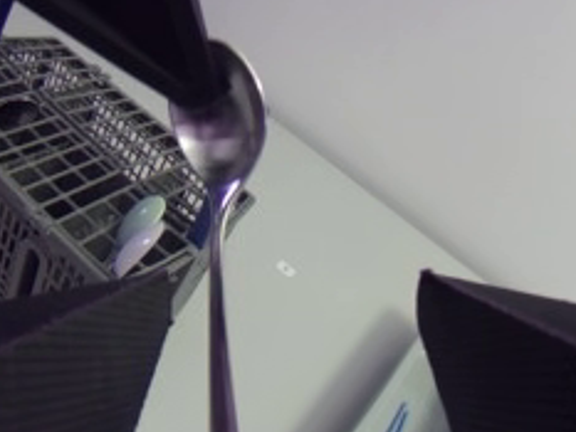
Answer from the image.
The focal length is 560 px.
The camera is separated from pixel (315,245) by 0.603 meters.
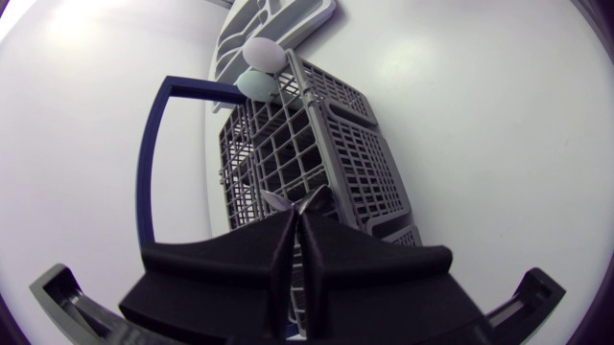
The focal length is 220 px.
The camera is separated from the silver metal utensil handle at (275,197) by 0.123 meters.
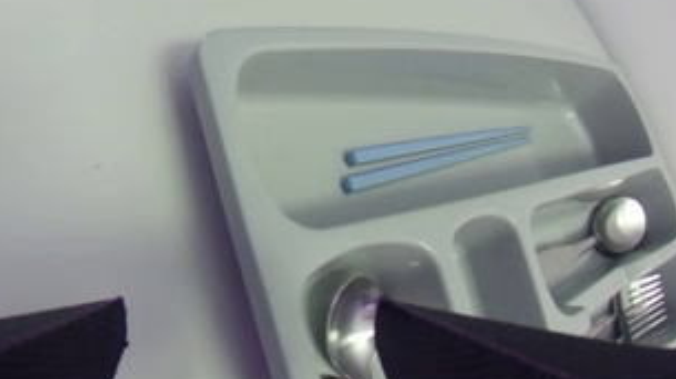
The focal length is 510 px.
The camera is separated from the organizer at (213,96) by 0.166 meters.
